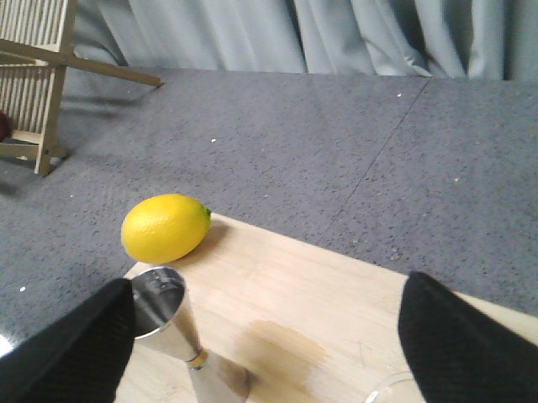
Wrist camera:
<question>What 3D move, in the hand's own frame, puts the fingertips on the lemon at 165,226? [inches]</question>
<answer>3.7in left / 3.5in down / 9.5in forward.</answer>
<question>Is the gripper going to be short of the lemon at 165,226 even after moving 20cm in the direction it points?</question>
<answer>Yep.</answer>
